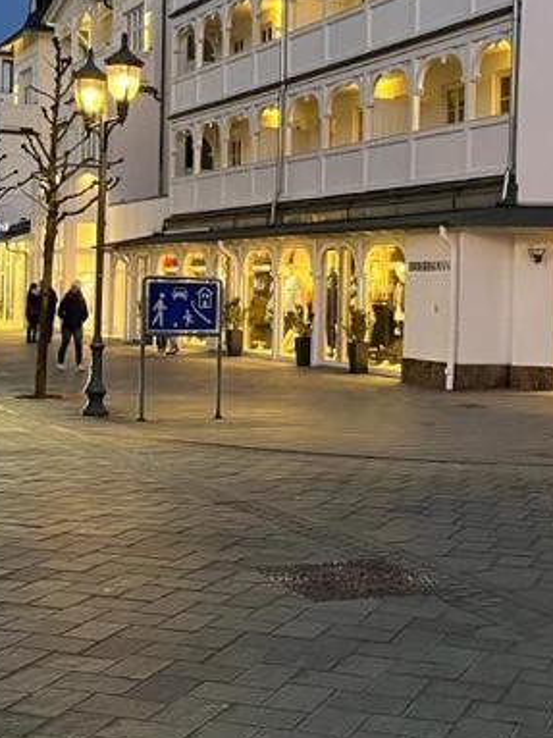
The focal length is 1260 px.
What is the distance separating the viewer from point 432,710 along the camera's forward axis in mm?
5542

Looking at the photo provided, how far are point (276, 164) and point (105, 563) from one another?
2697 cm

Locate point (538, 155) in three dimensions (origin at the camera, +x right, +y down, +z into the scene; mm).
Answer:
(5071, -4142, 24061)

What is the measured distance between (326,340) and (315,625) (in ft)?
81.7

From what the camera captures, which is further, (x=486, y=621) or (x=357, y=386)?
(x=357, y=386)

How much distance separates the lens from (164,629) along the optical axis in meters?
6.80

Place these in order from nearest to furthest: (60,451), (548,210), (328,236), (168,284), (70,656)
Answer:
(70,656) → (60,451) → (168,284) → (548,210) → (328,236)

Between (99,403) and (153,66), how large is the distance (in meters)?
28.7

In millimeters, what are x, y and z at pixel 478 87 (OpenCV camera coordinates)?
(4391, -6112, 26990)

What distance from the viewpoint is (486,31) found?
25280 mm

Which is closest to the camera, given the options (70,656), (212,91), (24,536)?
(70,656)

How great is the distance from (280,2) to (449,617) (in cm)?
3081

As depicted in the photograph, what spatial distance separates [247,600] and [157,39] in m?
40.0

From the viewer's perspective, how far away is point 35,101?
195 ft

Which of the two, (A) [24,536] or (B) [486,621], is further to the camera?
(A) [24,536]

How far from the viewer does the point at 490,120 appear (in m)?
25.1

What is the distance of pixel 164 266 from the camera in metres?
42.0

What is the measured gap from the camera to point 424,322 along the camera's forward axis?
25903 mm

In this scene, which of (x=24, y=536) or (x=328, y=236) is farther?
(x=328, y=236)

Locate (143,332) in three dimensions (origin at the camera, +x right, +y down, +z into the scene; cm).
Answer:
(-185, -52, 1780)

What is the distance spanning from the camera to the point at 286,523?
33.4ft

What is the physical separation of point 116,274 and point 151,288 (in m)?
29.9

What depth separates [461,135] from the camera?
2606 cm
